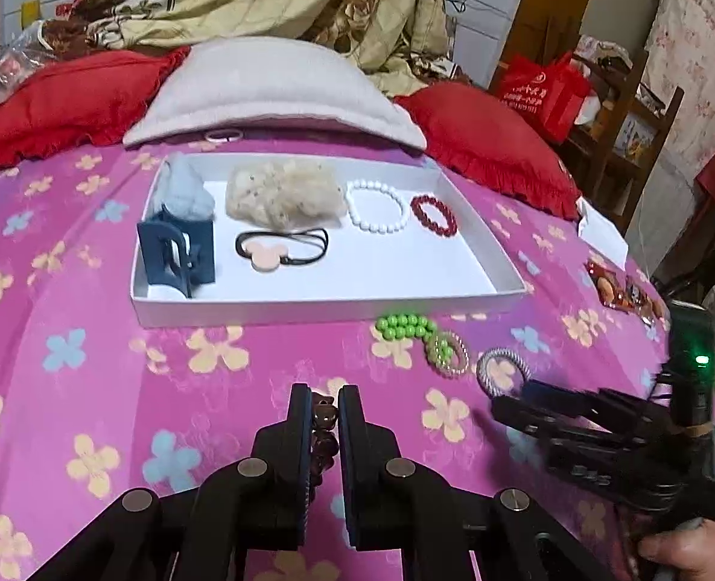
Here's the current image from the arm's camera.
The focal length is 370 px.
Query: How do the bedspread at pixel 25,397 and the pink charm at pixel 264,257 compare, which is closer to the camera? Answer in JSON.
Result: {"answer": "bedspread"}
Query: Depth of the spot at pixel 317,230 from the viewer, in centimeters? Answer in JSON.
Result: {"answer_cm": 35.0}
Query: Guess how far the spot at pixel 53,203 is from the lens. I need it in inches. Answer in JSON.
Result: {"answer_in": 11.6}
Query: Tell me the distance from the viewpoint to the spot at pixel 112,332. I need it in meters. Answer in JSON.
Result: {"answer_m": 0.223}
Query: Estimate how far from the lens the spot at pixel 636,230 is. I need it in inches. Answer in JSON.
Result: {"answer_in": 49.8}
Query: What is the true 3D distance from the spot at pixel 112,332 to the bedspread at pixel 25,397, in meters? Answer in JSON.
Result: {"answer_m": 0.084}
